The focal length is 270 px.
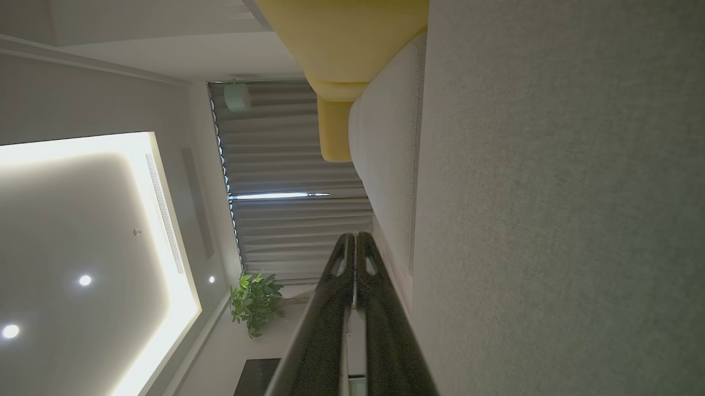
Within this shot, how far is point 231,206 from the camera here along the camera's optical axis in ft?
12.53

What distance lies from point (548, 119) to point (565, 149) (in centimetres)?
2.1

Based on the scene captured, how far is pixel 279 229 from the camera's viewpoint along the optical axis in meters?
3.97

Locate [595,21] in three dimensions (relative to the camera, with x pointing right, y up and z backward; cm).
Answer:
(10.8, 8.9, -11.4)

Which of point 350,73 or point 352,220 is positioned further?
point 352,220

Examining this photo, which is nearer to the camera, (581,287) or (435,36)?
(581,287)

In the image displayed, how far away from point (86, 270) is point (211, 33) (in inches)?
72.61

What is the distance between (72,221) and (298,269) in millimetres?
2755

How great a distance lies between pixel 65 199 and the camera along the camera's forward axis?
174.0cm

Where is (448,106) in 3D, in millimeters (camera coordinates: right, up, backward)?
(95, 113, -270)

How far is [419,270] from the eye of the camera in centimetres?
38.9

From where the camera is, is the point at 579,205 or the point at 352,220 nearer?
the point at 579,205

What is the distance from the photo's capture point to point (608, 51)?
110 mm

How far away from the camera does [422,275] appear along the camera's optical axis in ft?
1.23

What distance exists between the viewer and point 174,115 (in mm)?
3016

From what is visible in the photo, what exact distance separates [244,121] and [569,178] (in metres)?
3.85

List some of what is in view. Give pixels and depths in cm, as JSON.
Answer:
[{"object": "grey cushion", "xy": [551, 220], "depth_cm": 14.6}]

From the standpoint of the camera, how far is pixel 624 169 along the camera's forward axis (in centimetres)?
10.9
